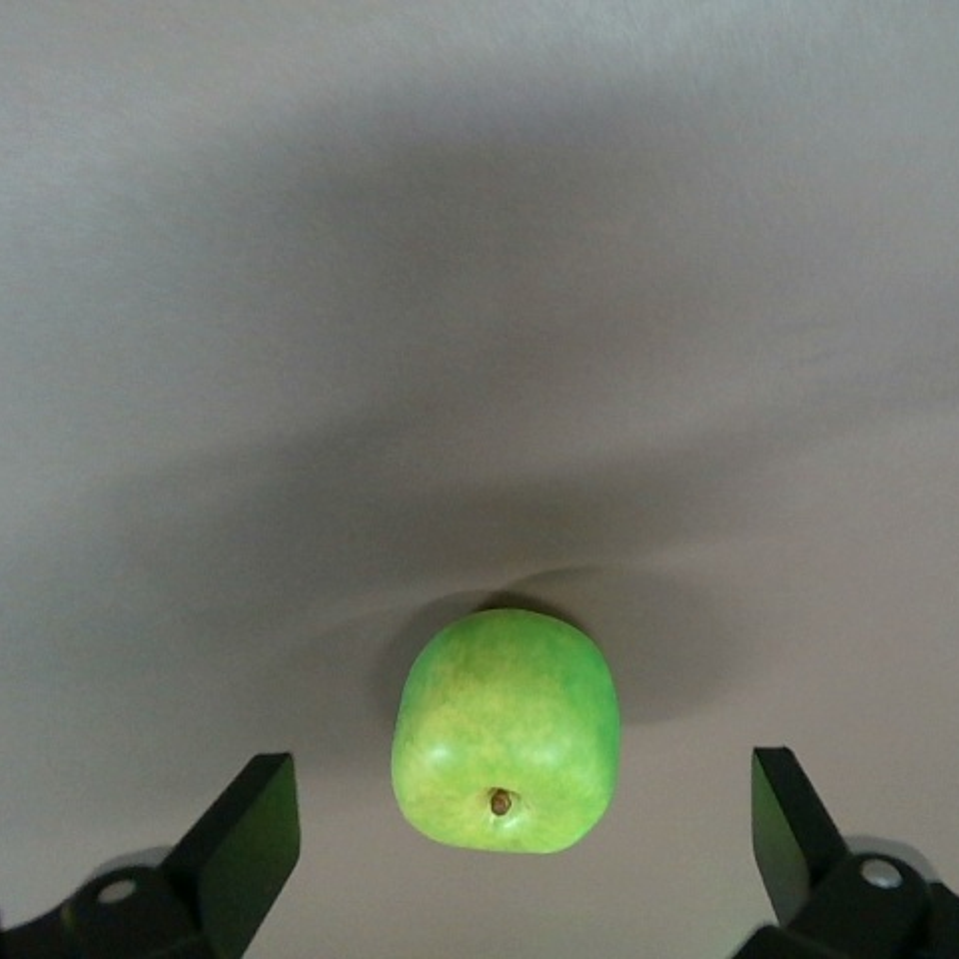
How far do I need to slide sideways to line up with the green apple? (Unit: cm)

1.0 left

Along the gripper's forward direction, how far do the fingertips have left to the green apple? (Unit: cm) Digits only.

7.0

